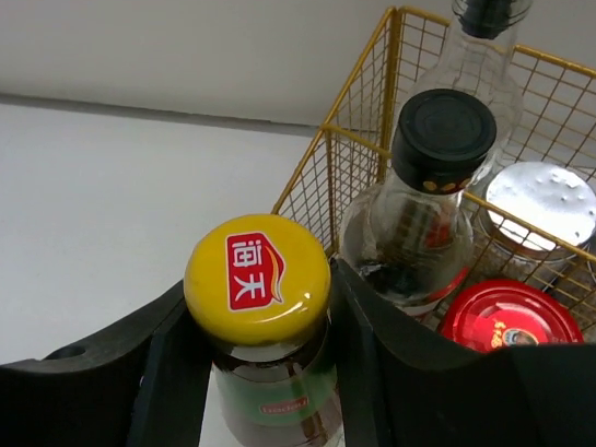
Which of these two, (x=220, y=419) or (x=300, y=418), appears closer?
(x=300, y=418)

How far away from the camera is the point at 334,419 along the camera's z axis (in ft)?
0.49

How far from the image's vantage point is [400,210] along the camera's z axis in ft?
0.57

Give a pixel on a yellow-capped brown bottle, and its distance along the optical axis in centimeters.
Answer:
(256, 275), 9.8 centimeters

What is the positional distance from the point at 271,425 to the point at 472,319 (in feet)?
0.43

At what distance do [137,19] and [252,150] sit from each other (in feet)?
0.63

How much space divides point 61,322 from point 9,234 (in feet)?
0.47

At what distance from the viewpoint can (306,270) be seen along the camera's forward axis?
0.10 meters

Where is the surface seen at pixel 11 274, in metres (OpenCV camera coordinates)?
(-0.313, 0.056, 0.463)

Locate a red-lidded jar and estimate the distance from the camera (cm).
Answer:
(510, 315), 22.1 cm

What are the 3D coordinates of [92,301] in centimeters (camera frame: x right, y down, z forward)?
(-21.0, 7.9, 43.8)

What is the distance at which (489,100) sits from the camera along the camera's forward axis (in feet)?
0.68

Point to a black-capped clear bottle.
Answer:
[443, 137]

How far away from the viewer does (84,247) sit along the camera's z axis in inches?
18.57

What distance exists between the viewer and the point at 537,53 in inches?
8.76

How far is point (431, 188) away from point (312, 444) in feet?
0.32

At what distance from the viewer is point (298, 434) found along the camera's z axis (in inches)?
5.51

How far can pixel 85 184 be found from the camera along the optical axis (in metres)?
0.52

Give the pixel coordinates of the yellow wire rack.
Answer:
[366,68]

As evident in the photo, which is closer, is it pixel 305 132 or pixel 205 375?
pixel 205 375

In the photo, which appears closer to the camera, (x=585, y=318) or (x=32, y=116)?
(x=585, y=318)
